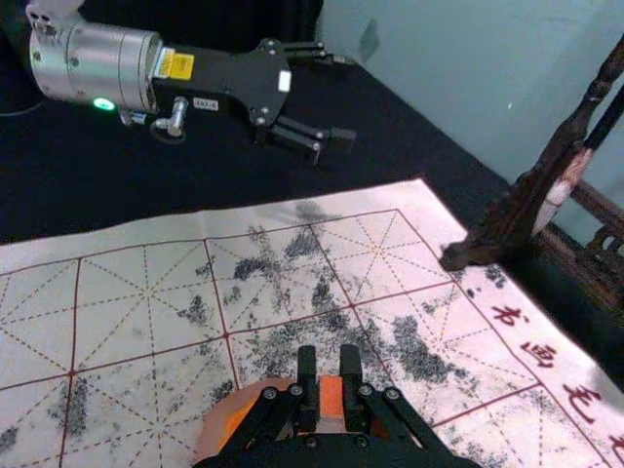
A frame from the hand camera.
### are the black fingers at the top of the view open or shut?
Open

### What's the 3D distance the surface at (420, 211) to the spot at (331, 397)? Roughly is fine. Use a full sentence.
The segment joining the surface at (420, 211) and the spot at (331, 397) has a length of 28 cm.

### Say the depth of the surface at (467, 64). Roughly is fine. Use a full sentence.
The distance between the lens and the surface at (467, 64) is 48 cm.

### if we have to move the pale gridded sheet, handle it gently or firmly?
Gently

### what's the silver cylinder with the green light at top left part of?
It's the wrist end of another robot arm.

